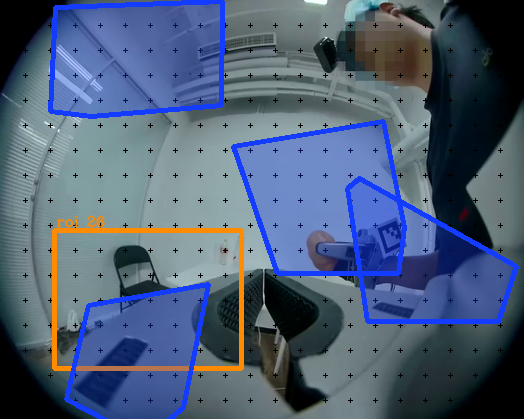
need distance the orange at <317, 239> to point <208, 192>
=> Approximately 1.33 m
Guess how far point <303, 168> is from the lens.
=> Approximately 1.27 m
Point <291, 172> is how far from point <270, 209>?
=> Approximately 0.46 m
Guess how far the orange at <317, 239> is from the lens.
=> Approximately 0.26 m
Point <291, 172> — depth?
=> Approximately 1.28 m
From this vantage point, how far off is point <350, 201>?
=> Approximately 1.15 m
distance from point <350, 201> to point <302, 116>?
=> Approximately 1.30 m
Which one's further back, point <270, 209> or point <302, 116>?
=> Point <302, 116>
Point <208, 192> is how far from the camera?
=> Approximately 1.34 m
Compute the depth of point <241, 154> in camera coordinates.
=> Approximately 1.39 m
